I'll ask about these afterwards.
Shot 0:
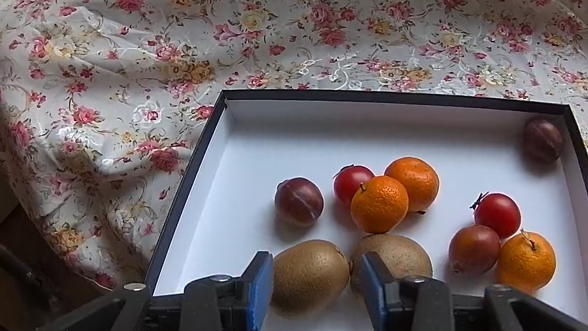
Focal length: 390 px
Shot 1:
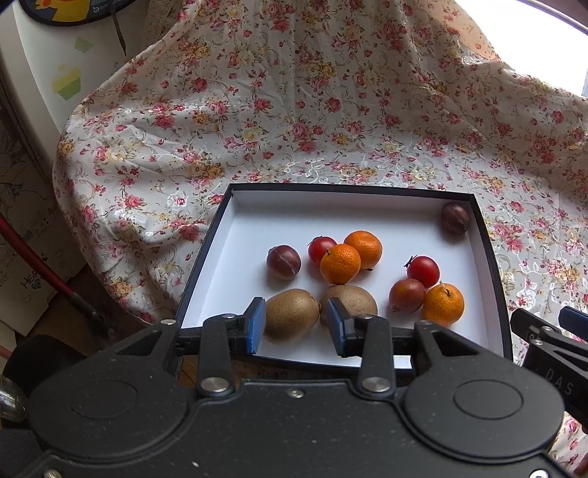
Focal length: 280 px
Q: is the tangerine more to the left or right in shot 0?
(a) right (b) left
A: a
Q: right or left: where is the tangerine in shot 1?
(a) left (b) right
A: b
